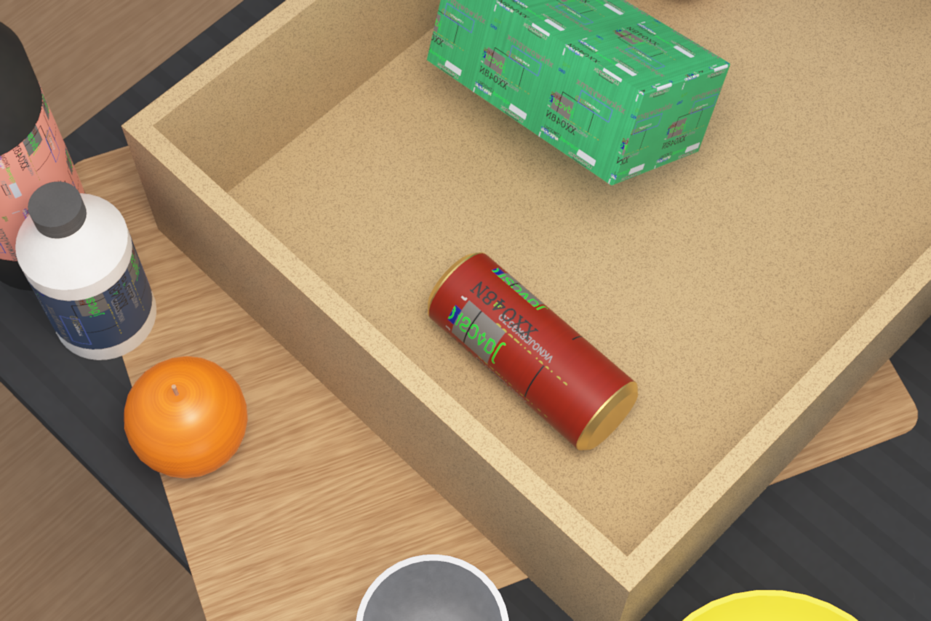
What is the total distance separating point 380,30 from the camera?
101.2 cm

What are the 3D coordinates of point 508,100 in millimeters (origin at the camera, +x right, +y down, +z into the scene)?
(27, -130, 931)

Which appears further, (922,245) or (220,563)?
(922,245)

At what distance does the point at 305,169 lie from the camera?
1.011m

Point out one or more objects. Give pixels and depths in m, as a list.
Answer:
- bottle [85, 272]: 0.863 m

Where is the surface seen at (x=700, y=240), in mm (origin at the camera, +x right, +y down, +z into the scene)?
(153, -46, 986)

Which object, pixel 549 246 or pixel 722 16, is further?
pixel 722 16

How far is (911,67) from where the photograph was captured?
105.0cm

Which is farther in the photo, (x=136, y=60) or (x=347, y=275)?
(x=136, y=60)

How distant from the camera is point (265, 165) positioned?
3.321ft

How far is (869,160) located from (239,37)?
0.426 m

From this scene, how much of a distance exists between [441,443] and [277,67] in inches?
10.82

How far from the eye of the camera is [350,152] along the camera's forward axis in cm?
101.7

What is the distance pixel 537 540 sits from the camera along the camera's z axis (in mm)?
819

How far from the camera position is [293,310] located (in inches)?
34.47

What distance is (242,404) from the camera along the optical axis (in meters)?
0.889

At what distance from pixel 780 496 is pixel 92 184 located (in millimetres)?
492

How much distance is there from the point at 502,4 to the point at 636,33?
0.275 feet
